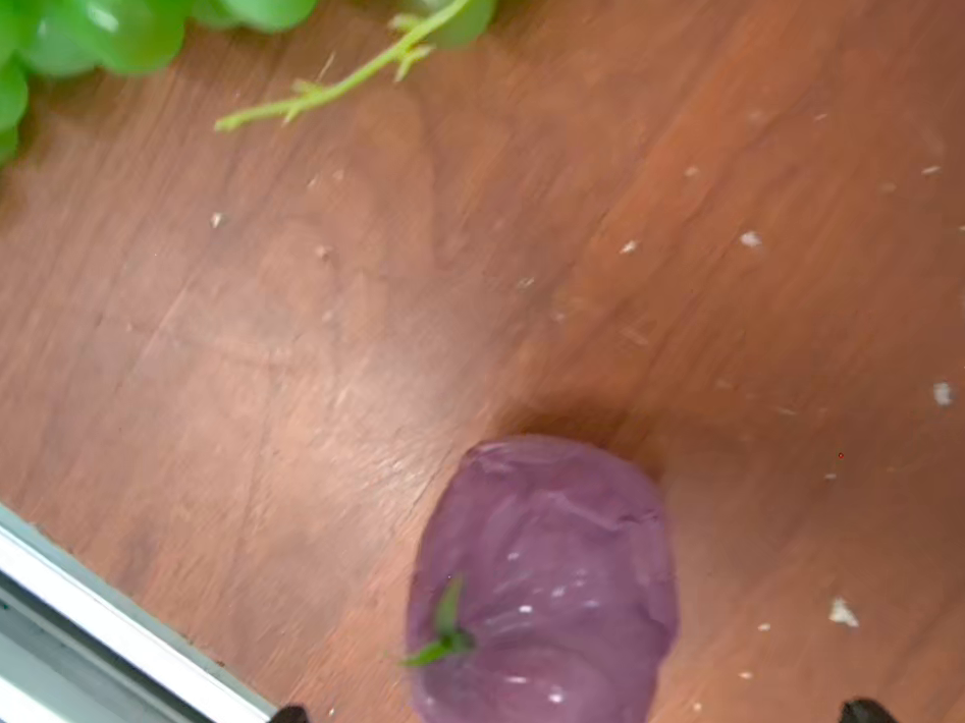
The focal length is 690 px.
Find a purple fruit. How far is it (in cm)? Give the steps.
Location: (542, 602)
Edges: (408, 603), (679, 603)
Span in pixels = 679 − 408 = 271 px
Physical span ≈ 4.9 cm
Depth = focal length × physical span ÷ span in pixels = 690 × 4.9 ÷ 271 = 12.5 cm
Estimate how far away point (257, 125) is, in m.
0.158
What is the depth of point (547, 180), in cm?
15.8
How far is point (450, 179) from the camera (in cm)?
15.8
